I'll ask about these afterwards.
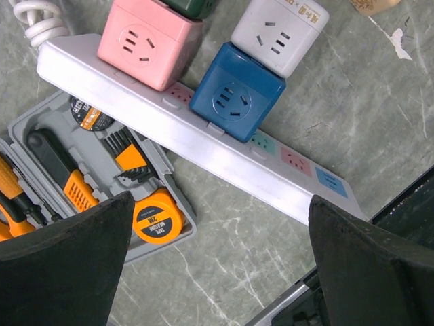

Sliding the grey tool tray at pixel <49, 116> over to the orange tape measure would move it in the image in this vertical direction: down.
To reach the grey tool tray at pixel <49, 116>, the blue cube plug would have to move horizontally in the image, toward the left.
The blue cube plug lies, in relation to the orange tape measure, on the right side of it in the image.
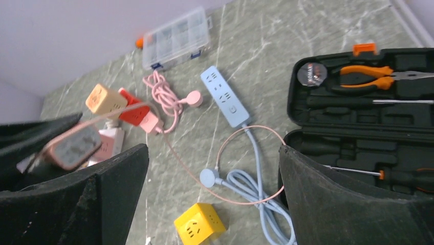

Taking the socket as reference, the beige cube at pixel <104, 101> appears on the left side in the photo.
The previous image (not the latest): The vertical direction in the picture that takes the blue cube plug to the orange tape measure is down.
